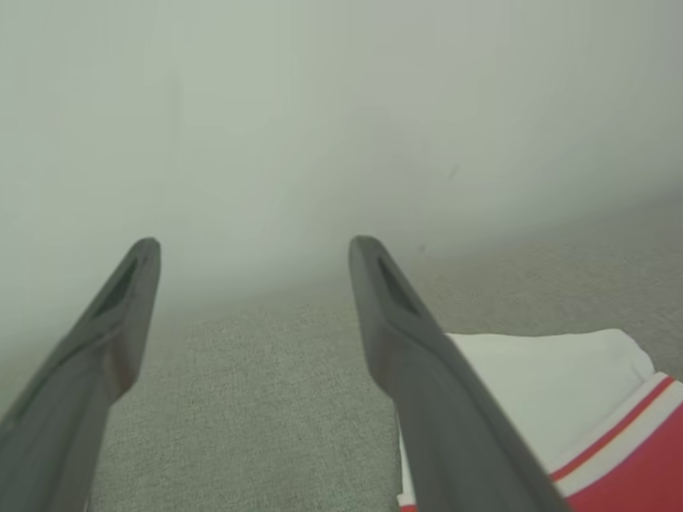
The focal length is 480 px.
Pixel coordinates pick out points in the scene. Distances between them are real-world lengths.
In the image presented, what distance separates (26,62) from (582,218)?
605 mm

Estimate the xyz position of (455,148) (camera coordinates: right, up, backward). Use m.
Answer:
(0.112, 0.108, -0.495)

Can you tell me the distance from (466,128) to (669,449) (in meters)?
0.33

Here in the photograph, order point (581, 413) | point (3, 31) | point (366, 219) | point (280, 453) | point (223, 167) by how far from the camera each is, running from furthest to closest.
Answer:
point (366, 219) > point (223, 167) > point (3, 31) > point (581, 413) > point (280, 453)

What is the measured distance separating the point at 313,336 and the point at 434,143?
0.846 ft

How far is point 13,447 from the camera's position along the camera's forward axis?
0.05m

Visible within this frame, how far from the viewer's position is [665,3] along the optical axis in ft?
1.63

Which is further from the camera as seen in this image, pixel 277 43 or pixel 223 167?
pixel 223 167

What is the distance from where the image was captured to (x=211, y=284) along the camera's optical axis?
1.549ft

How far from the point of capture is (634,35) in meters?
0.50

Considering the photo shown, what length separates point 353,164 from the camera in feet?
1.51

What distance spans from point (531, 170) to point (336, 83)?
0.822 feet

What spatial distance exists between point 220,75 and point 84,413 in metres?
0.36

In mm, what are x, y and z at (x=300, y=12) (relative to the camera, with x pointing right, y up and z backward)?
(-32, 196, -372)

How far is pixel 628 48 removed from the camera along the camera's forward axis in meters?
0.51

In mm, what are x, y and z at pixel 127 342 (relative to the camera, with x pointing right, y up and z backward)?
(-38, -16, -79)

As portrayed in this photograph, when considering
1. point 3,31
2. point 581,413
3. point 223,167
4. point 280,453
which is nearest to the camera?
point 280,453

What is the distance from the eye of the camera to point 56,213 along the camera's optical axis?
0.38 meters

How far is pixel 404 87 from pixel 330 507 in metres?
0.35

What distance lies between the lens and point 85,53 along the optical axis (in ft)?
1.06

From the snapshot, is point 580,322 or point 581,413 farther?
point 580,322

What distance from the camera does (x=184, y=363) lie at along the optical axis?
0.30m

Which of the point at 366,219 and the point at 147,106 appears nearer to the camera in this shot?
the point at 147,106
